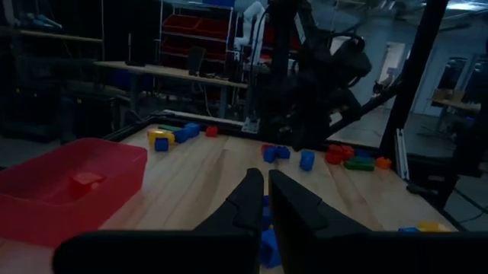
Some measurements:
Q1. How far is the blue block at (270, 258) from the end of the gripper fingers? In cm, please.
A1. 23.5 centimetres.

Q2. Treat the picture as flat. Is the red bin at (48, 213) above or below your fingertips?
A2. Below.

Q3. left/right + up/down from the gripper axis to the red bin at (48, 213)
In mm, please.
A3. Left: 224 millimetres, then down: 110 millimetres.

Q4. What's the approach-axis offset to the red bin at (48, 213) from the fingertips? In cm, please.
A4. 12.3 centimetres.

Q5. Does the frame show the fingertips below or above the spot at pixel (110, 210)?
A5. Above.

